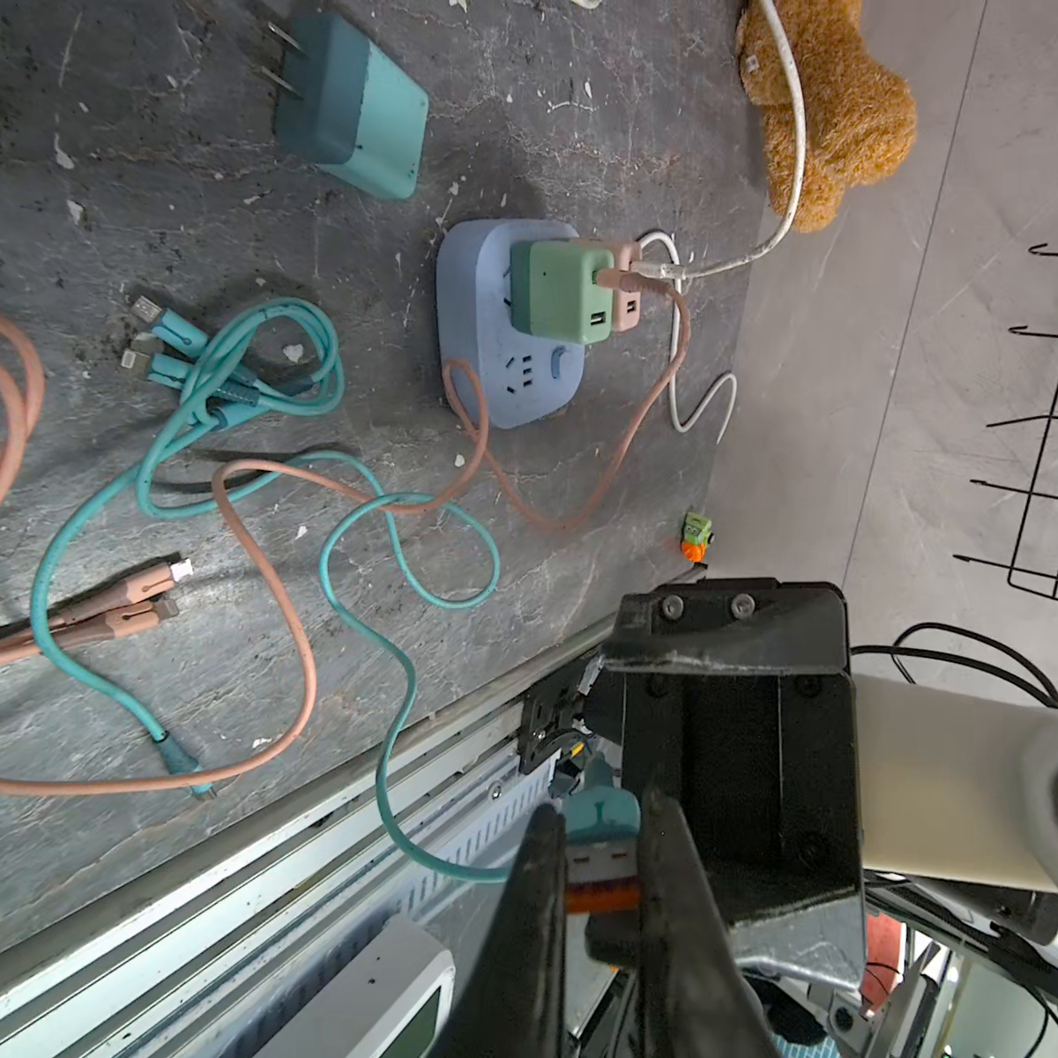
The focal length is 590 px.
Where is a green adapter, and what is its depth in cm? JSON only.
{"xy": [557, 302], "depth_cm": 27.7}
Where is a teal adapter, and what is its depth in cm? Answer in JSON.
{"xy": [352, 112], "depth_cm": 20.6}
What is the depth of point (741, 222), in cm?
63.3
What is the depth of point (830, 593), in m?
0.169
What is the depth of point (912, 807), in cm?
15.5
